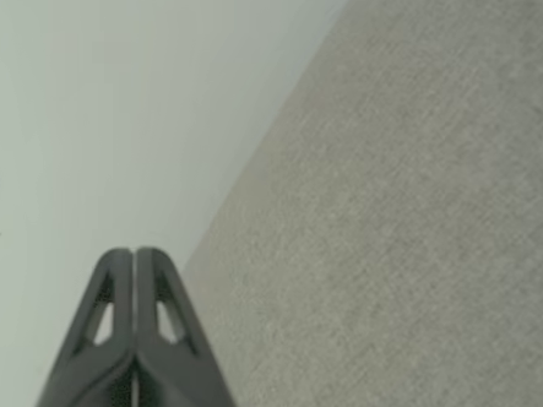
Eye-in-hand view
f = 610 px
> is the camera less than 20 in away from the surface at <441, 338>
Yes.
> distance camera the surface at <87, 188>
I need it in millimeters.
About 643 mm.
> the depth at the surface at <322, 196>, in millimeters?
About 316 mm.
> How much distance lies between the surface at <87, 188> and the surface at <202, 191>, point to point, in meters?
About 0.127 m.
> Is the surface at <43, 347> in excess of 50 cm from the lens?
Yes.
